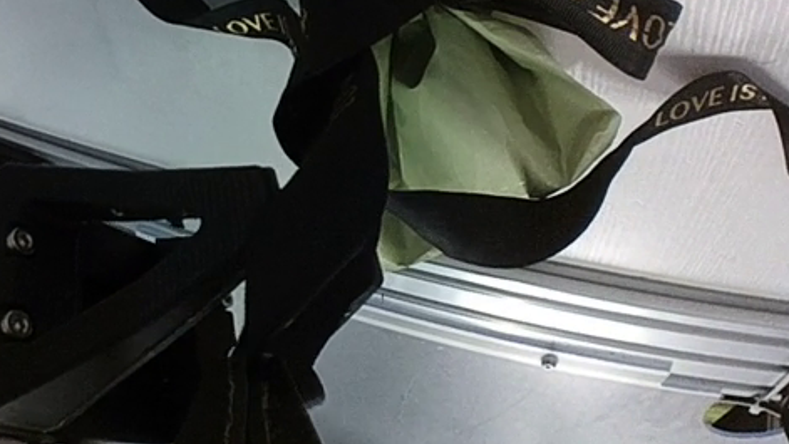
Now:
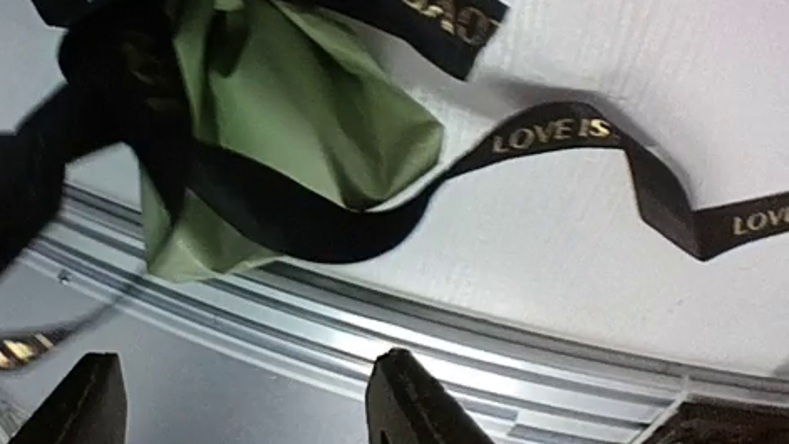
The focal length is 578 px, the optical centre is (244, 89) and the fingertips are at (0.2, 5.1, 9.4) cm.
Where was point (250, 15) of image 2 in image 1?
[434, 28]
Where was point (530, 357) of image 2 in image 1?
[683, 310]
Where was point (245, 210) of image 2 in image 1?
[448, 238]
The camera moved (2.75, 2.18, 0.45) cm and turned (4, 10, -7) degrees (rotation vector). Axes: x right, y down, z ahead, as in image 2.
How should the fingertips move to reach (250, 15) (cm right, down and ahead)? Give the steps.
In image 1: (434, 28)
Lens distortion: too large to triangulate
Estimated depth ≈ 18.4 cm
Right of the camera = (x - centre x) · depth / focal length = (250 - 244) · 18.4 / 578 = 0.2 cm
Down from the camera = (y - centre y) · depth / focal length = (15 - 89) · 18.4 / 578 = -2.4 cm
Offset = (right, down, depth) - fingertips = (0.2, -2.4, 18.4) - (0.2, 5.1, 9.4) = (0.0, -7.5, 9.0) cm
Between the fingers? no
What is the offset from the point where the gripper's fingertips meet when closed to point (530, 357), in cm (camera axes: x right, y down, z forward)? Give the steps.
In image 1: (683, 310)
Lens distortion: too large to triangulate
Estimated depth ≈ 26.6 cm
Right of the camera ≈ 15.6 cm
Down from the camera ≈ 14.6 cm
Offset = (right, down, depth) - fingertips = (15.6, 14.6, 26.6) - (0.2, 5.1, 9.4) = (15.4, 9.5, 17.2) cm
Between the fingers? no
